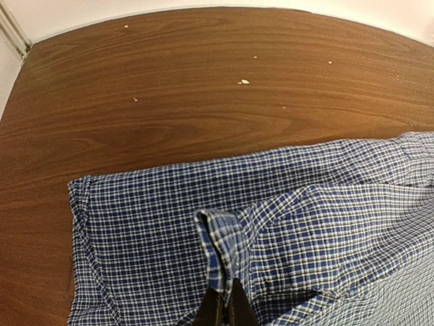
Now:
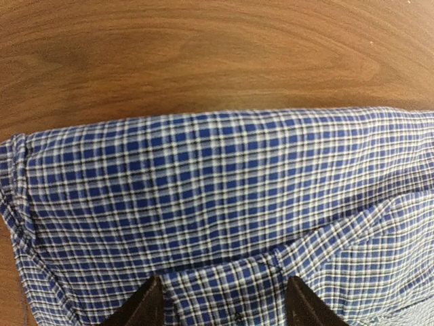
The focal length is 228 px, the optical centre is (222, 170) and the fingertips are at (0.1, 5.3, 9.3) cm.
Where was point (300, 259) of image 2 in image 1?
[252, 220]
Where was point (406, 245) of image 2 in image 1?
[330, 217]
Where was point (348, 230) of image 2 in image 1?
[274, 207]
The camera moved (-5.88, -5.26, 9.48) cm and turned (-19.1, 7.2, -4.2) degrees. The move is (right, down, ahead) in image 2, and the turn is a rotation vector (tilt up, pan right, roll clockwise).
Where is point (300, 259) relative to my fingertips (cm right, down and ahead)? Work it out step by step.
In image 1: (252, 220)
Lens distortion: too large to triangulate
Depth ≈ 9.9 cm
Right of the camera ≈ 3.7 cm
Down from the camera ≈ 4.2 cm
From the fingertips = (right, down, depth) − fingertips = (3.7, 4.2, 9.9) − (0.1, 5.3, 9.3) = (3.6, -1.1, 0.6) cm
Between the fingers? maybe
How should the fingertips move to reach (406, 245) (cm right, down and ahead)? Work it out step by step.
In image 1: (330, 217)
Lens distortion: too large to triangulate
Depth ≈ 9.2 cm
Right of the camera ≈ 10.0 cm
Down from the camera ≈ 4.1 cm
From the fingertips = (right, down, depth) − fingertips = (10.0, 4.1, 9.2) − (0.1, 5.3, 9.3) = (9.9, -1.2, -0.1) cm
Between the fingers? no
